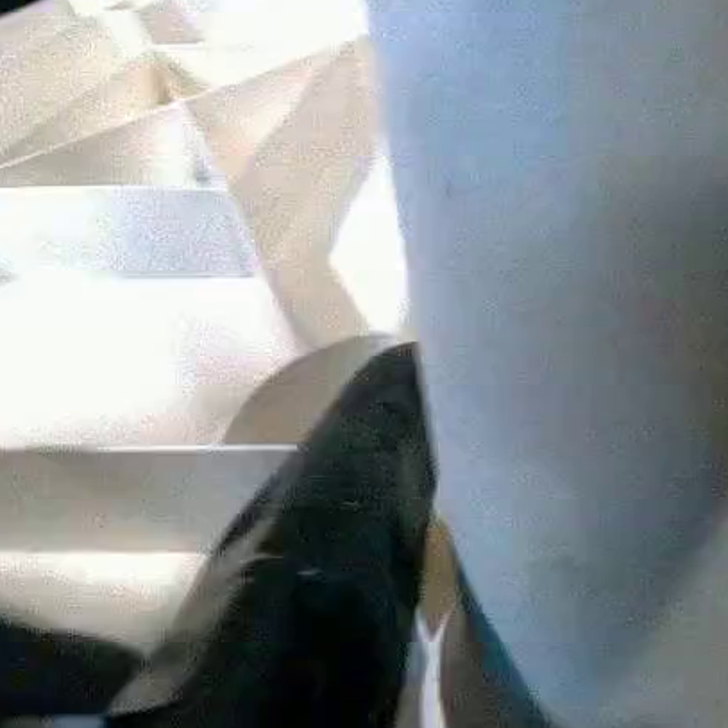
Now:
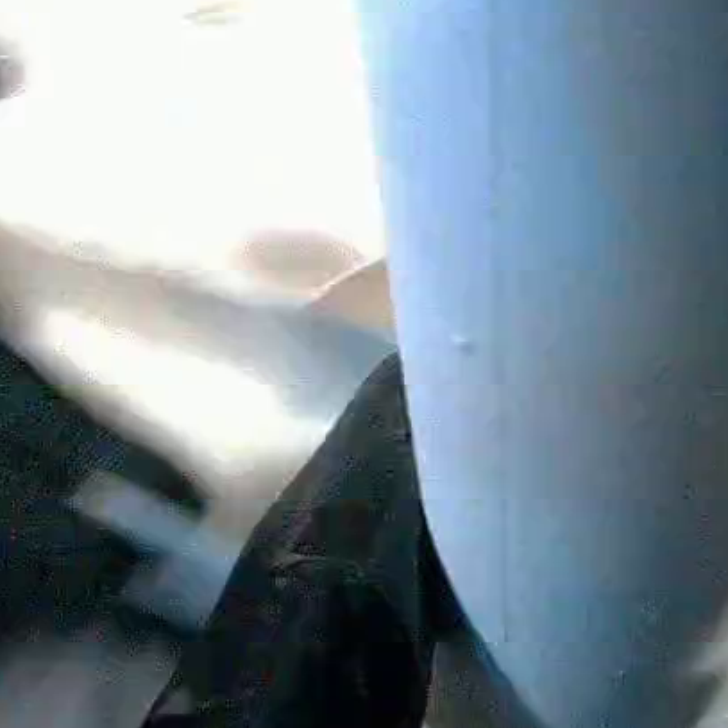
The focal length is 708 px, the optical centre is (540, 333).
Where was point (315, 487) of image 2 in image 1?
on the gripper
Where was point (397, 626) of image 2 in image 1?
on the gripper
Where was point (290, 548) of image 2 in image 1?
on the gripper
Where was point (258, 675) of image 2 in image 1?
on the gripper
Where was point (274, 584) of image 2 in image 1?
on the gripper
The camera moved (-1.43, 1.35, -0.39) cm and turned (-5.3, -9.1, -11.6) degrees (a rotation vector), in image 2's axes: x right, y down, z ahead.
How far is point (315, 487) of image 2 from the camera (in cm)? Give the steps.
Same point in image 1: it moves with the camera, so can't triangulate
Estimated depth ≈ 7.4 cm
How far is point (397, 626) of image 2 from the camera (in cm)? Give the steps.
Same point in image 1: it moves with the camera, so can't triangulate
Estimated depth ≈ 6.8 cm
